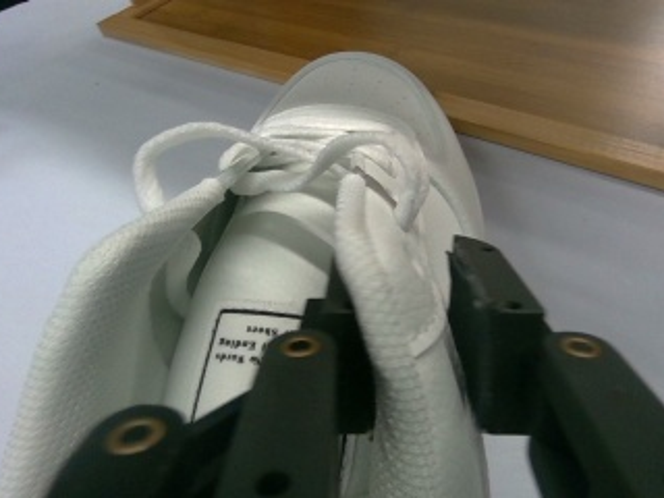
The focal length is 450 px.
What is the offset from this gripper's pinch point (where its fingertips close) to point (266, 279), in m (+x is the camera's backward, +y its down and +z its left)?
(-0.004, 0.001, 0.036)

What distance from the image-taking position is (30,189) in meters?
0.283

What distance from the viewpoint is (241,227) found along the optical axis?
13.2 cm

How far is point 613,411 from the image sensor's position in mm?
54

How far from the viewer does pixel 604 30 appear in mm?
289

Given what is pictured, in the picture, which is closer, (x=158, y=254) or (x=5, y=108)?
(x=158, y=254)

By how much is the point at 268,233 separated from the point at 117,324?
4.7 centimetres

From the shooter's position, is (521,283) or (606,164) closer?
(521,283)

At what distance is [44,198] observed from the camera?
0.906ft

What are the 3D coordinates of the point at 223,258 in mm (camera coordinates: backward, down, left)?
(-125, 2, 29)

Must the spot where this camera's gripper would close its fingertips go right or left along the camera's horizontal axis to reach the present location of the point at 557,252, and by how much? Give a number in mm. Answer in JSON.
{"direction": "right", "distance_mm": 82}

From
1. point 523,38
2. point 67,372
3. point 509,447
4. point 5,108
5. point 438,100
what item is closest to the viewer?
point 67,372

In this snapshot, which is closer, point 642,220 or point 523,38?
point 642,220

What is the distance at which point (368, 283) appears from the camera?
8.4 cm

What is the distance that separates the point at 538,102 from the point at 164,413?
259 millimetres

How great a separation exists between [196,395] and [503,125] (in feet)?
0.695

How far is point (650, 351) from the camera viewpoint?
160 mm

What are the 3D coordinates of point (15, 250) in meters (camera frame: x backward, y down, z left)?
(-0.252, 0.000, 0.165)

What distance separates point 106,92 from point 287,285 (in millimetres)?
300

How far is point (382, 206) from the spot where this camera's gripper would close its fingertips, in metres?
0.018

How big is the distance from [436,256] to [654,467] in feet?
0.265

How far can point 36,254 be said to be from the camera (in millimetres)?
248

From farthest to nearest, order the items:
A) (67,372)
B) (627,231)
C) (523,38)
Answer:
(523,38), (627,231), (67,372)

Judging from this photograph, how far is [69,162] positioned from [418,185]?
0.261 meters

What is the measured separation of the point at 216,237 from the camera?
13.2 cm

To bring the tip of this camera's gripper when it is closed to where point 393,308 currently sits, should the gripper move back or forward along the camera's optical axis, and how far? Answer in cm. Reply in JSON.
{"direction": "back", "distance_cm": 2.9}

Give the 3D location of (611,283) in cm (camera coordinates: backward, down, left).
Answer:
(-18.0, 1.4, -11.8)
